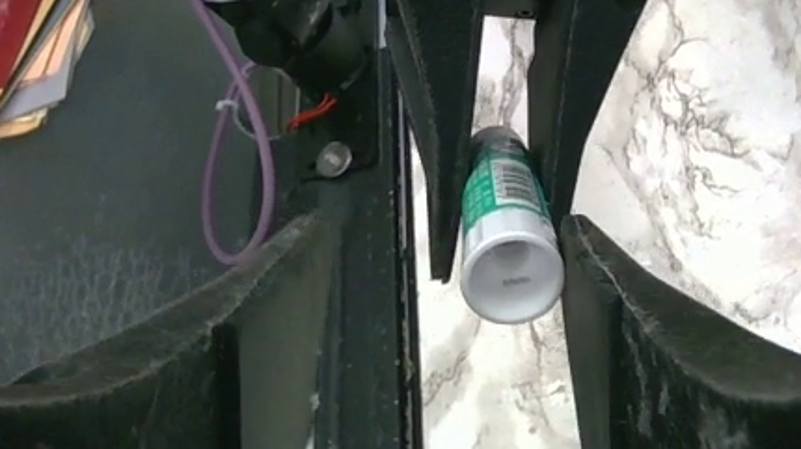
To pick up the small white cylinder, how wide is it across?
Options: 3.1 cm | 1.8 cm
1.8 cm
